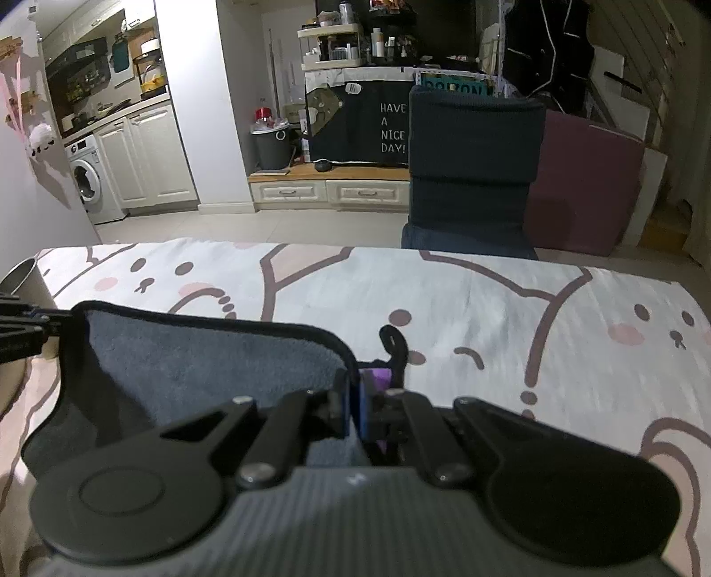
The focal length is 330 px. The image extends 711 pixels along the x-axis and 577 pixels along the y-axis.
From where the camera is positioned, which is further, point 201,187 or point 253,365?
point 201,187

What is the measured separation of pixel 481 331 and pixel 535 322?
56 millimetres

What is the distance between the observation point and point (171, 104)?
1577 mm

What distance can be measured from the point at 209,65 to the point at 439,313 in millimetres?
1954

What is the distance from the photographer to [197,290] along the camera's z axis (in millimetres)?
331

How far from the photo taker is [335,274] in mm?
333

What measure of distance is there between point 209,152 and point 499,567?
87.65 inches

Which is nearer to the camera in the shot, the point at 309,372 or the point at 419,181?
the point at 309,372

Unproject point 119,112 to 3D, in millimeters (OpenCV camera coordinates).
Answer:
(-1683, -1354, 1609)

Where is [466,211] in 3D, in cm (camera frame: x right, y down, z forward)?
(33.1, -27.2, 92.4)

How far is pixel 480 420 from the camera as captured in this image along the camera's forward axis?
0.249 feet

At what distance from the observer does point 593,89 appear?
42.72 inches

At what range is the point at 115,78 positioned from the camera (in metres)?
1.784

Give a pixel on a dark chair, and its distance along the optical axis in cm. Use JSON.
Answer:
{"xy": [471, 177], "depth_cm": 85.0}

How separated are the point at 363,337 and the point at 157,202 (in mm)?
2581

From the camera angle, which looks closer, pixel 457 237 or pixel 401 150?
pixel 457 237

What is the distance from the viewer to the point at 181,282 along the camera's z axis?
342 mm

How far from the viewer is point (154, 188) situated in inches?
81.70
